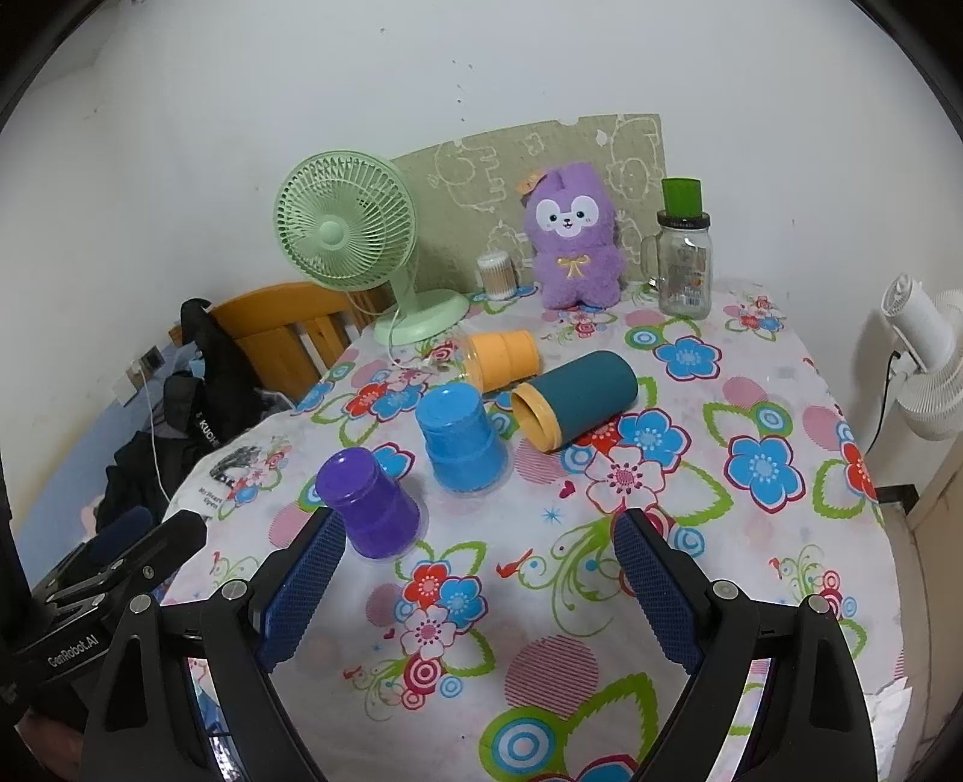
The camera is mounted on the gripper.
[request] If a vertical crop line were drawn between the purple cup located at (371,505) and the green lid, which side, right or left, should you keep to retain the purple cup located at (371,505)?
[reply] left
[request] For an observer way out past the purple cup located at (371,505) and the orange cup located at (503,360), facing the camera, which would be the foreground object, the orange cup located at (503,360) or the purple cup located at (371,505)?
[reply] the orange cup
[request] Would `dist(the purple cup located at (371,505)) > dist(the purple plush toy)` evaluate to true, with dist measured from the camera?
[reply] no
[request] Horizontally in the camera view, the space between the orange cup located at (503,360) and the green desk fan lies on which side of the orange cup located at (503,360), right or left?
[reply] left
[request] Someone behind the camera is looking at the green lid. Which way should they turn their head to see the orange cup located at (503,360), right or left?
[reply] left
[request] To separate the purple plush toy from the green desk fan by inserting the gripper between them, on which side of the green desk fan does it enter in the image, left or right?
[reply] right
